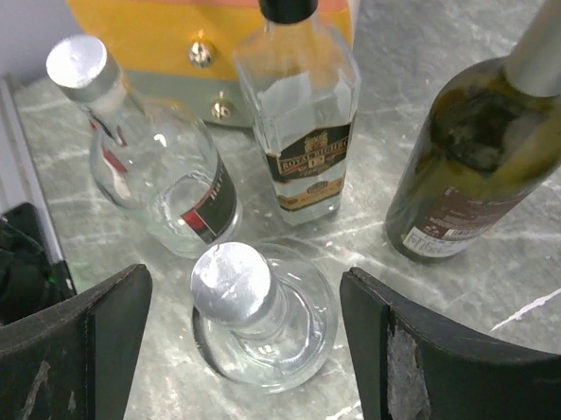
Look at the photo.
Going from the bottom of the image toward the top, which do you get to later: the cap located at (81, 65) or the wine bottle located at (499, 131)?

the cap

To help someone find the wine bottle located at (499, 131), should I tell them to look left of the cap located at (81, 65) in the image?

no

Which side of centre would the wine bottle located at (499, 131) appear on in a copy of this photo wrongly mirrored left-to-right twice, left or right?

right

